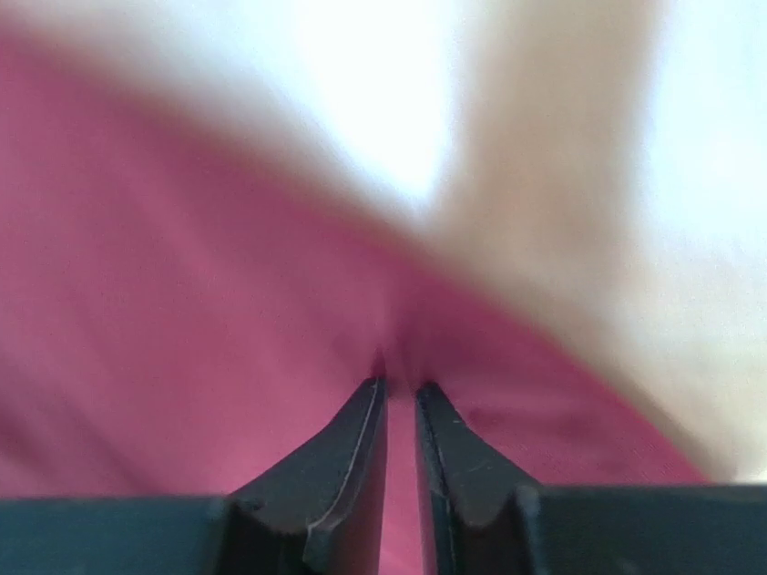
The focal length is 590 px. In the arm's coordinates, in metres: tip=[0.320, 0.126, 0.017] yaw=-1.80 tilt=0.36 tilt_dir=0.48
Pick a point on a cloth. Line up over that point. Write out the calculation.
Cloth: at (102, 301)
Where the gripper would land: (401, 391)
Gap right in the picture ≈ -0.085 m
Gap up in the picture ≈ 0.015 m
Picture right, in the arm's axes = (cos(yaw), sin(yaw)) = (cos(-1.80), sin(-1.80)) = (-0.227, -0.974)
Picture up, in the arm's axes = (-sin(yaw), cos(yaw)) = (0.974, -0.227)
Move = gap right · picture right + gap up · picture up = -0.085 · (-0.227, -0.974) + 0.015 · (0.974, -0.227) = (0.034, 0.079) m
New position = tip + move = (0.320, 0.126) + (0.034, 0.079) = (0.354, 0.205) m
Distance to move = √(0.034² + 0.079²) = 0.086 m
Lined up to begin with (within 0.02 m)? 0.086 ≥ 0.02, so no
